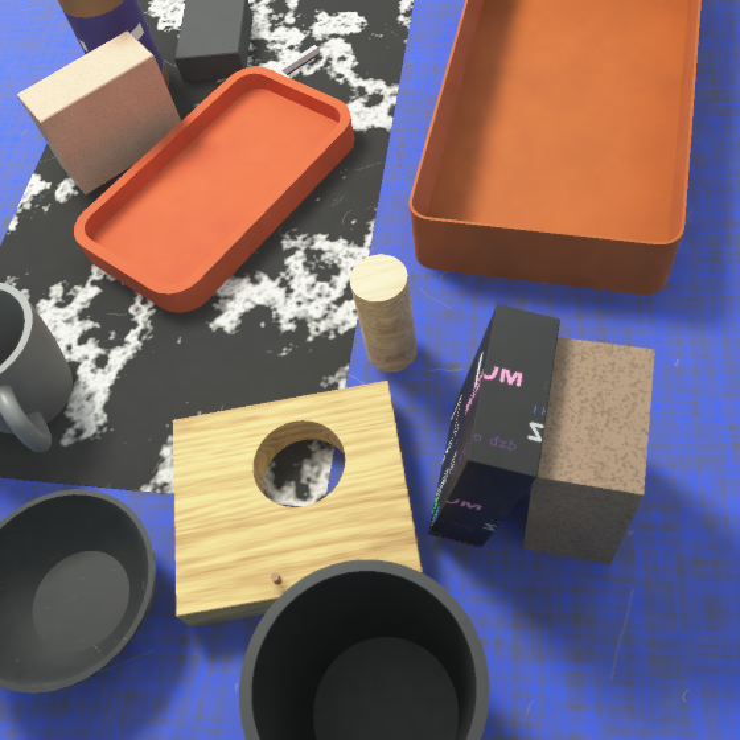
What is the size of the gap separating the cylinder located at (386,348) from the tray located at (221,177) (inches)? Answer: 4.2
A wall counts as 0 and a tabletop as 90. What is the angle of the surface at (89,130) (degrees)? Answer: 0
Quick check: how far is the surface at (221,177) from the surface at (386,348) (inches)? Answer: 7.8
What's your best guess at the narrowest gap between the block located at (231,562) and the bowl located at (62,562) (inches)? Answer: 0.4
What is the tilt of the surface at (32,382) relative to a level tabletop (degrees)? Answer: 86
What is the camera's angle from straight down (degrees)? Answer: 31
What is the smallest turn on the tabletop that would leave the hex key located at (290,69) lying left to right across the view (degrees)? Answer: 39
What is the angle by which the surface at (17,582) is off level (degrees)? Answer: 44
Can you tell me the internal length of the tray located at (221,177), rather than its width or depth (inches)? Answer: 7.0
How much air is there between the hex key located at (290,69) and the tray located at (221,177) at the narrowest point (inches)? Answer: 0.2
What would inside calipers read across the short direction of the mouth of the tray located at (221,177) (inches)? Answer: 3.7
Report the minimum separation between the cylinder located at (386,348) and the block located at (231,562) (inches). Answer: 0.7
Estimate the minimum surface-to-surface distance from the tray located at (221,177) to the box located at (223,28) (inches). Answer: 0.7
